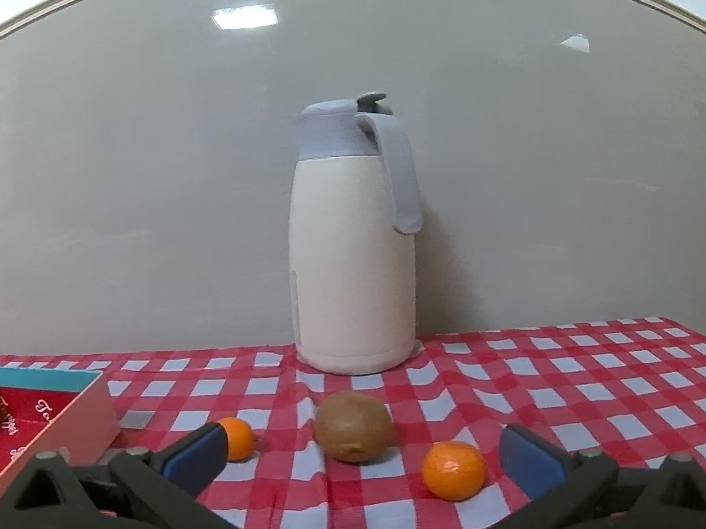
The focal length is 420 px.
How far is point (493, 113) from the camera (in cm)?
45.4
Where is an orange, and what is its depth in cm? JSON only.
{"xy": [452, 466], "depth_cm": 22.5}
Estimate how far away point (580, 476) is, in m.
0.07
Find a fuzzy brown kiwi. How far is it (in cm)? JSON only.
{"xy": [354, 427], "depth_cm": 26.2}
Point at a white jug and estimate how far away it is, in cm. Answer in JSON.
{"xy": [354, 198], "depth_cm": 34.9}
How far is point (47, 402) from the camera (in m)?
0.29
